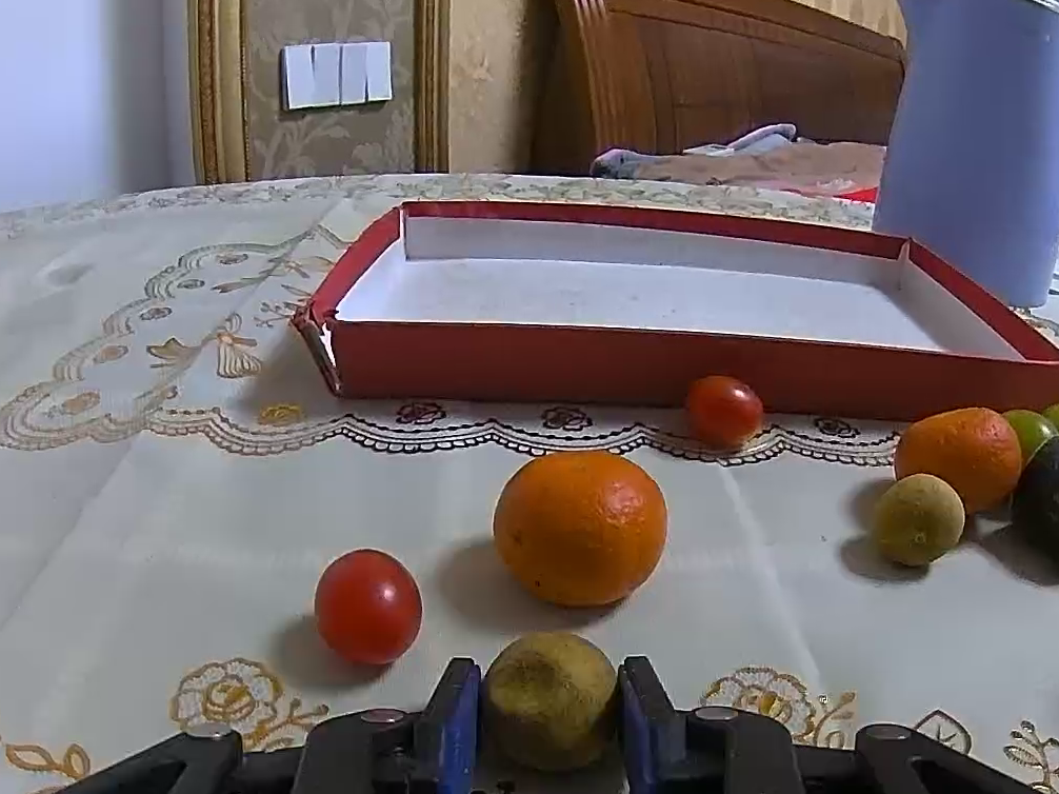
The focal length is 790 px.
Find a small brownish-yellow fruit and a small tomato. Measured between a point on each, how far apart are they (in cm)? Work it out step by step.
Small brownish-yellow fruit: pixel (551, 701), depth ~ 13.7 cm
Small tomato: pixel (724, 409), depth ~ 26.8 cm
Difference across the image ~ 8.9 cm
Depth difference = 26.8 - 13.7 = 13.1 cm
Total distance = sqrt(difference across the image**2 + depth difference**2) = sqrt(8.9**2 + 13.1**2) = 15.8 cm
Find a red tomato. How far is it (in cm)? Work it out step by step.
Location: (368, 607)
Edges: (368, 549), (368, 668)
Size in pixels = 668 - 549 = 119 px
Actual size ~ 2.7 cm
Depth = focal length * actual size / size in pixels = 790 * 2.7 / 119 = 17.9 cm
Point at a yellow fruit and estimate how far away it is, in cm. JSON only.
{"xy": [919, 519], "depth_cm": 21.2}
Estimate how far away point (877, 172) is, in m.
1.583
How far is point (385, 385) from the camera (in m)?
0.288
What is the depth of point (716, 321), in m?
0.381
